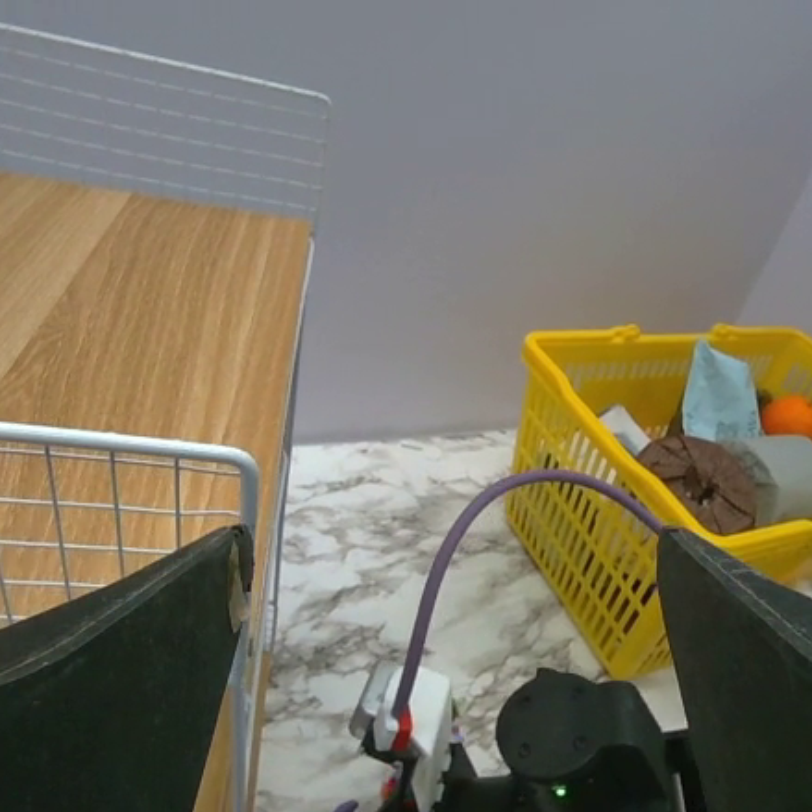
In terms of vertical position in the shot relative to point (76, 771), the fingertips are further up.
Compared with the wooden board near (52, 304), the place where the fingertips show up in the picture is lower.
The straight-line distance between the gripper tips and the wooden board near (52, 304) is 0.230 m.
